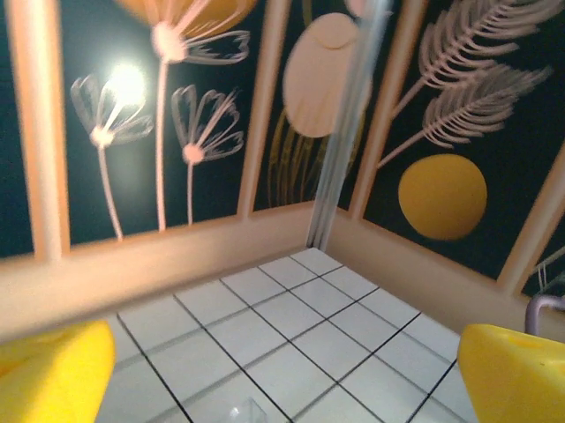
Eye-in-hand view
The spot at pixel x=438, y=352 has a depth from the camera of 0.61 m.
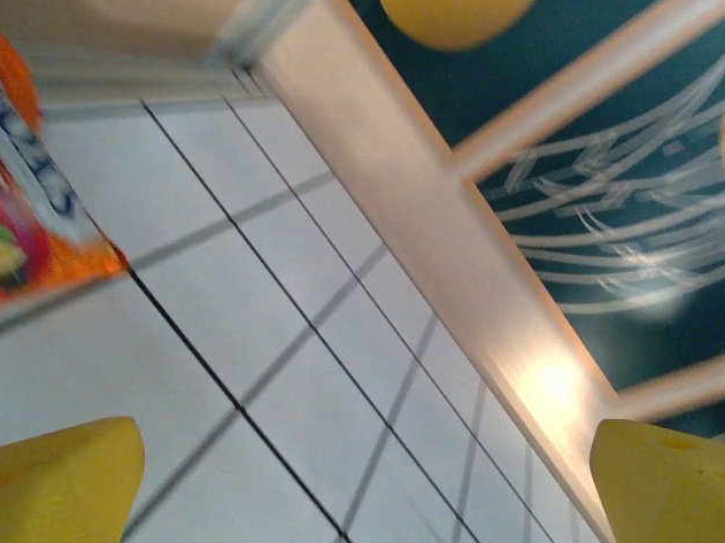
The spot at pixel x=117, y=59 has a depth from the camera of 0.33 m.
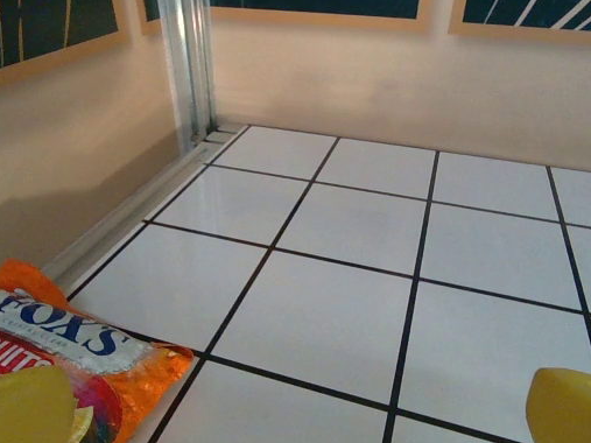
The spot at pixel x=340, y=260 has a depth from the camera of 0.31 m.
